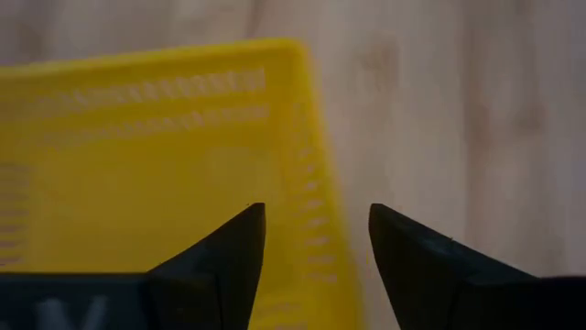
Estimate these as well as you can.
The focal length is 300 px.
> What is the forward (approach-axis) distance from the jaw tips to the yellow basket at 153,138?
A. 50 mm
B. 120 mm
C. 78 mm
A
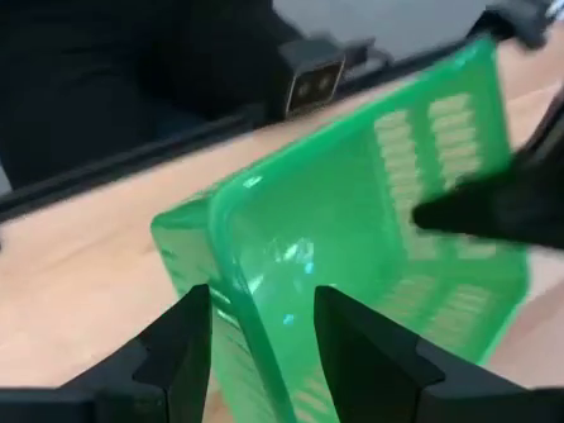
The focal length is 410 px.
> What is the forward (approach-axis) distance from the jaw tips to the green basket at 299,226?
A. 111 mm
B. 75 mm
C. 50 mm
B
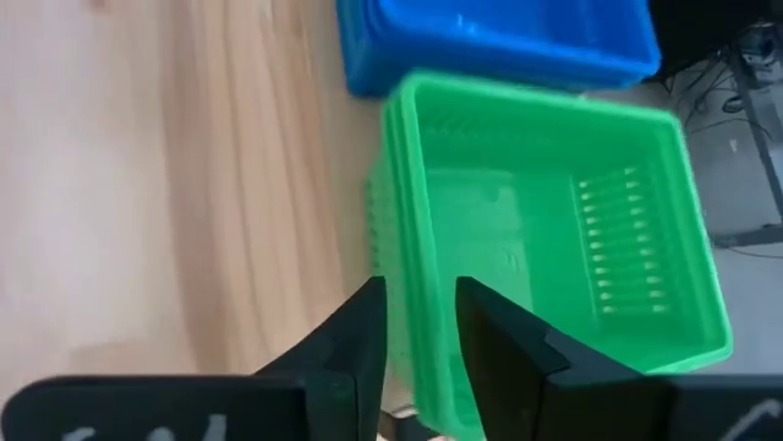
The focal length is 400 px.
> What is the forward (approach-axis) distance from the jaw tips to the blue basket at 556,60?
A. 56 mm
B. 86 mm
B
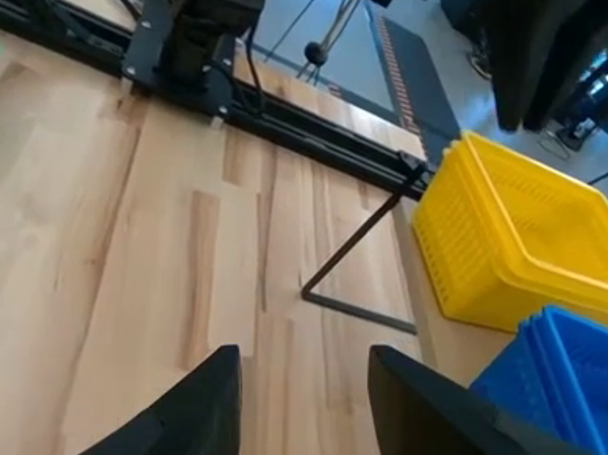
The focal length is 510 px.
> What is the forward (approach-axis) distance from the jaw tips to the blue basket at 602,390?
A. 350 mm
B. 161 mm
B
